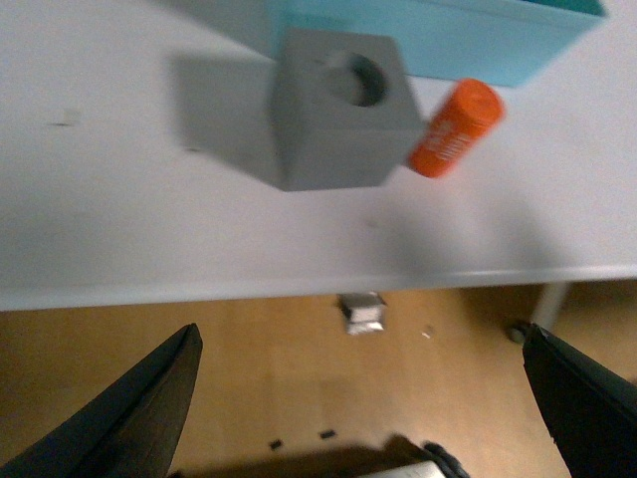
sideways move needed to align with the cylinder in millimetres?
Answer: right by 98 mm
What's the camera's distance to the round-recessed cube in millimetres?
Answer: ~257 mm
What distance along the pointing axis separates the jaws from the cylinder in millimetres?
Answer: ~235 mm
